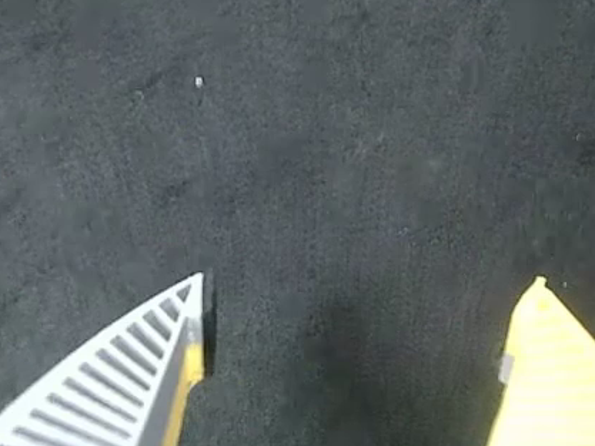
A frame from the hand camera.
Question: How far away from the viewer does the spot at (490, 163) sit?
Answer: approx. 184 mm

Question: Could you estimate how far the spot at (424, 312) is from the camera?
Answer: approx. 180 mm

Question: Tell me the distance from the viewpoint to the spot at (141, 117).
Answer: approx. 177 mm

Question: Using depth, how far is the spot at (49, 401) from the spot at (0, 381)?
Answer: approx. 90 mm

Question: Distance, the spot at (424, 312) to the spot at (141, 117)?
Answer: approx. 94 mm

